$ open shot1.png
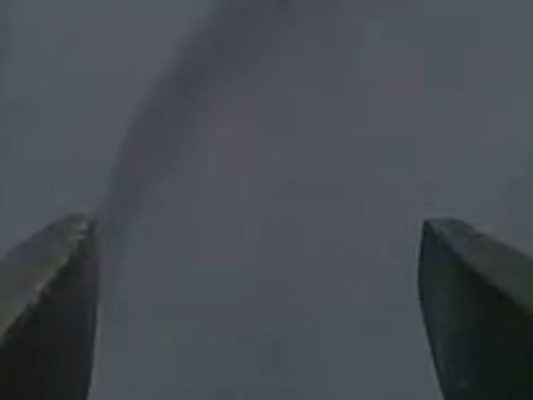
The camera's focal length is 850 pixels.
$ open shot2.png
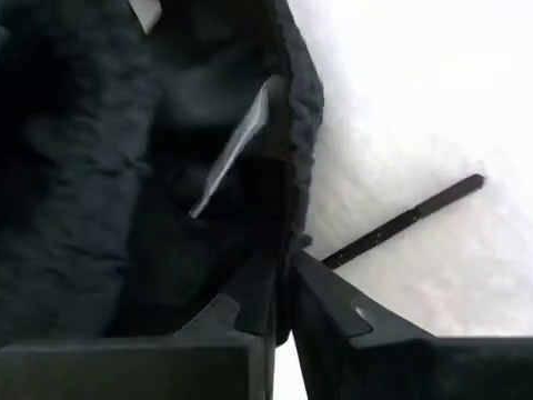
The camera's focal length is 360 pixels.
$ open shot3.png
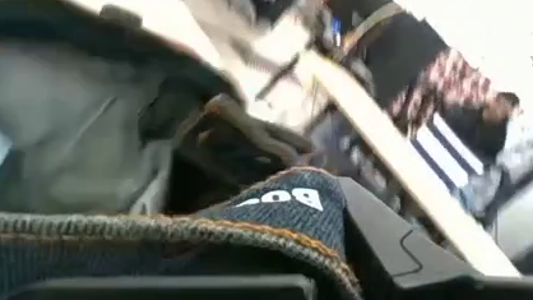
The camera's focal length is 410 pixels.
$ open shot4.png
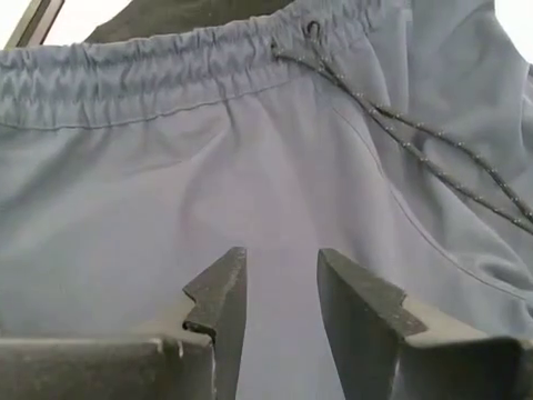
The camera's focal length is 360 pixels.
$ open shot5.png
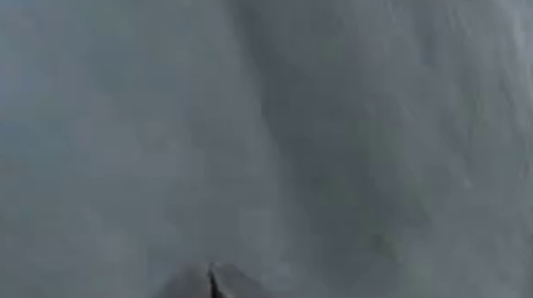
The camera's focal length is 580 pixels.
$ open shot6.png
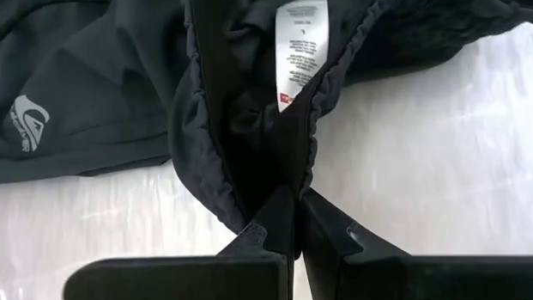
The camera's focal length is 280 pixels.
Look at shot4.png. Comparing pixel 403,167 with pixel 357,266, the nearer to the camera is pixel 357,266.
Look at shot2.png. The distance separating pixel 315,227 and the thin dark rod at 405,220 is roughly 4 cm.
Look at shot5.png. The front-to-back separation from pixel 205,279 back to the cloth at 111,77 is 7 cm.
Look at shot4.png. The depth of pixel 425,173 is 26 cm.
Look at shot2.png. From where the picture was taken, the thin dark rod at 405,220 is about 15 cm away.
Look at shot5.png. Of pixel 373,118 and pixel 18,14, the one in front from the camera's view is pixel 18,14.
